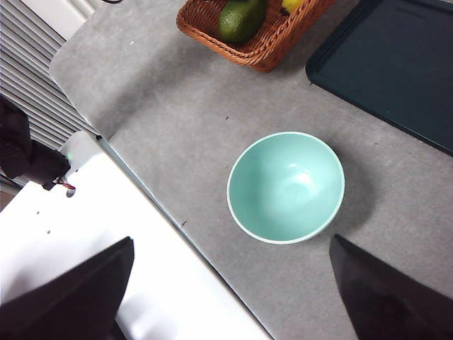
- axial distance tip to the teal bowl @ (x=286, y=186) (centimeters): 23
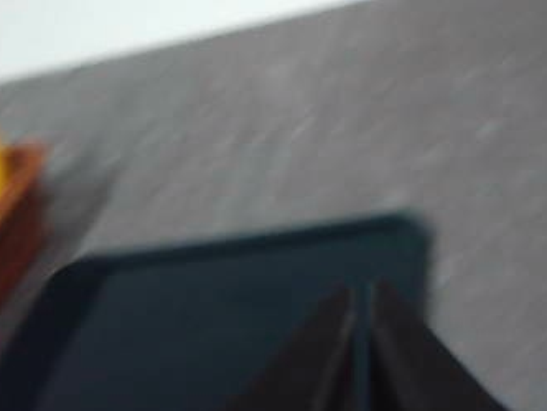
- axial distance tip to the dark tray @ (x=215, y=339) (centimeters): 24
